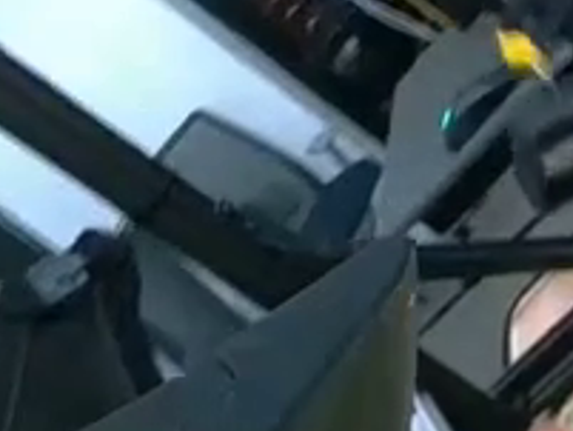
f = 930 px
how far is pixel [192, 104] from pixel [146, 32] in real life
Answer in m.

0.317 meters

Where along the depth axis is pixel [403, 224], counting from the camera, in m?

1.141 meters

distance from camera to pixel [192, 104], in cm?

377.2 centimeters

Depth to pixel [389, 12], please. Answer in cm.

364.7 centimeters

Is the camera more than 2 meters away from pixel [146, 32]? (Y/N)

Y

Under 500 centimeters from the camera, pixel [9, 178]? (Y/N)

Y

